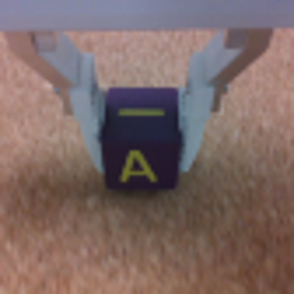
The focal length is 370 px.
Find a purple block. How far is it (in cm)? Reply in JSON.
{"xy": [141, 134], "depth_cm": 16.1}
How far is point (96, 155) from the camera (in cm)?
17.7
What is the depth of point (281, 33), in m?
0.274
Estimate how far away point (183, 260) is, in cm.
15.8
